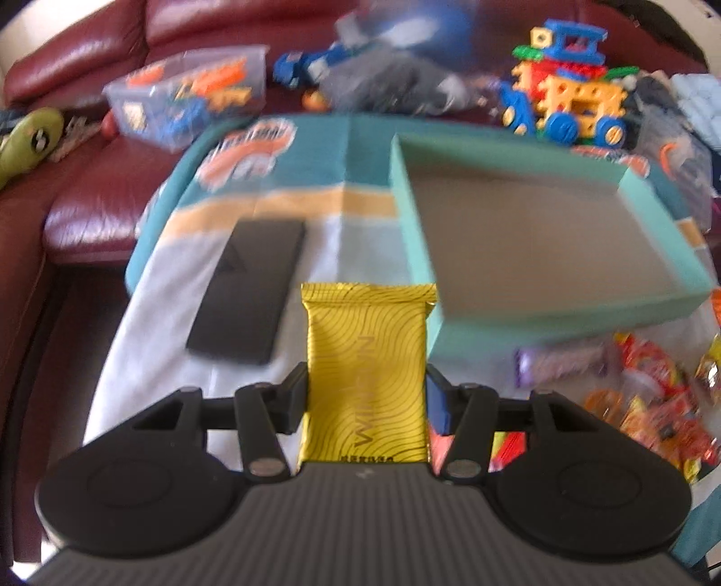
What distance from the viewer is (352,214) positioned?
34.6 centimetres

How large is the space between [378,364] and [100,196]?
0.676 metres

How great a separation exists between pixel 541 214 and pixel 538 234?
4.0 centimetres

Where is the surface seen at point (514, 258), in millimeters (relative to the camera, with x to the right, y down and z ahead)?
(155, -32, 319)

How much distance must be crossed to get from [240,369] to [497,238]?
0.281 m

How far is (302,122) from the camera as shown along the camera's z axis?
0.470 metres

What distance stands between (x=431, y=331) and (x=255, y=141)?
1.241 ft

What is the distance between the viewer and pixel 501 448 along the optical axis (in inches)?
7.41

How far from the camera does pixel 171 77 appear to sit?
0.678 m

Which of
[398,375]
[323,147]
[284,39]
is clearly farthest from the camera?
[284,39]

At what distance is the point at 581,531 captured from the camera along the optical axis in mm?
36

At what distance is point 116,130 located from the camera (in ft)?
2.154

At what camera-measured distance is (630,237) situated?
1.151 ft

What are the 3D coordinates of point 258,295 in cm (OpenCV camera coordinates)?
(-9.1, 0.5, 28.1)

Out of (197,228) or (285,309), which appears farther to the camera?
(197,228)

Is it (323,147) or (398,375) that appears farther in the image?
(323,147)

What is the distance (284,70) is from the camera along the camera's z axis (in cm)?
67.4

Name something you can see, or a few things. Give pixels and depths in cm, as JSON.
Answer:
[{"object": "yellow snack packet", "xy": [367, 361], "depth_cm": 13.4}, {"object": "cloth", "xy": [149, 343], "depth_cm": 26.0}, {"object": "empty teal box", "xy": [532, 325], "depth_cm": 22.8}, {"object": "black phone", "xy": [250, 289], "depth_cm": 28.4}]
